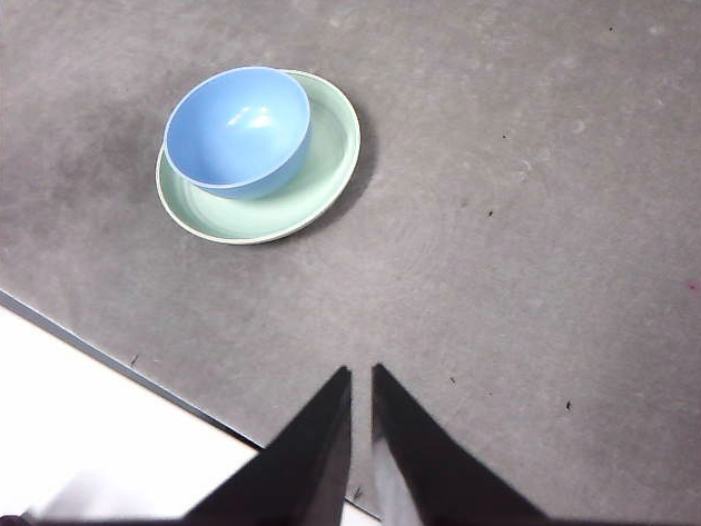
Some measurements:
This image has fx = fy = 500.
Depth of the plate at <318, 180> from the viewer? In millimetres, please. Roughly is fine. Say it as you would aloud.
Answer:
Four hundred sixty-three millimetres
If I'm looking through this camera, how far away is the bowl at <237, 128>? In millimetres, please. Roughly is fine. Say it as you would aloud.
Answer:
Four hundred ninety-five millimetres
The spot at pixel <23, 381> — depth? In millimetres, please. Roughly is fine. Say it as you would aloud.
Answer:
Four hundred forty-three millimetres
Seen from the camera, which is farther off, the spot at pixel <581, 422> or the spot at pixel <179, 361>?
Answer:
The spot at pixel <179, 361>
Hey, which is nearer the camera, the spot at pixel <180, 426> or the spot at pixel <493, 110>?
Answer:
The spot at pixel <180, 426>
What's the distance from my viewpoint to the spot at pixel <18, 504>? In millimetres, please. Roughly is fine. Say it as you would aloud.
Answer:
Three hundred ninety-eight millimetres
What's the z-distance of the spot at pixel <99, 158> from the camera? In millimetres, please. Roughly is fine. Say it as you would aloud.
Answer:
Five hundred thirty-nine millimetres
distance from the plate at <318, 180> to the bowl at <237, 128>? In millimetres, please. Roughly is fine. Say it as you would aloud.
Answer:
One hundred four millimetres
